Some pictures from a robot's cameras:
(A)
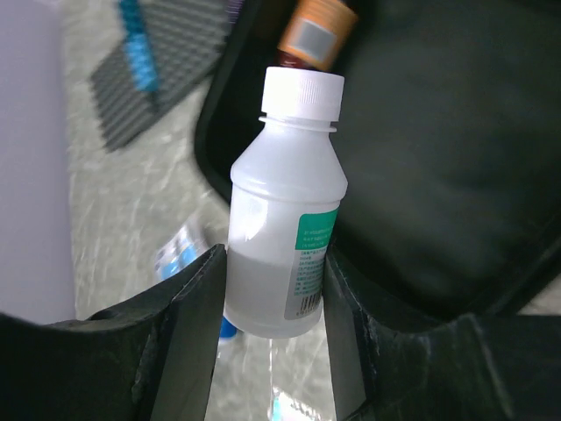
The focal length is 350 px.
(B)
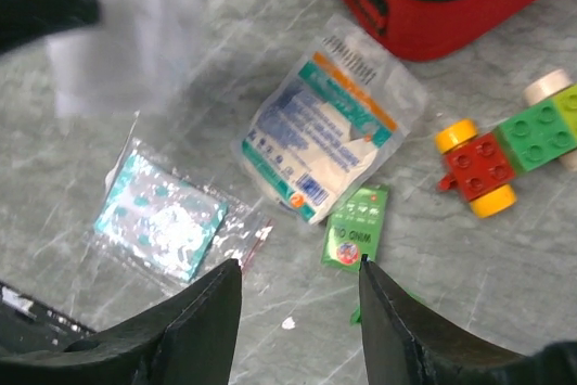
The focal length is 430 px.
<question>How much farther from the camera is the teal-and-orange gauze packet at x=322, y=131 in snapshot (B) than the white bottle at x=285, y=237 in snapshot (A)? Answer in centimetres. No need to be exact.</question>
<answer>17</answer>
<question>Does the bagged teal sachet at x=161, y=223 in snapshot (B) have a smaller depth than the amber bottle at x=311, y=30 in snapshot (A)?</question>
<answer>no</answer>
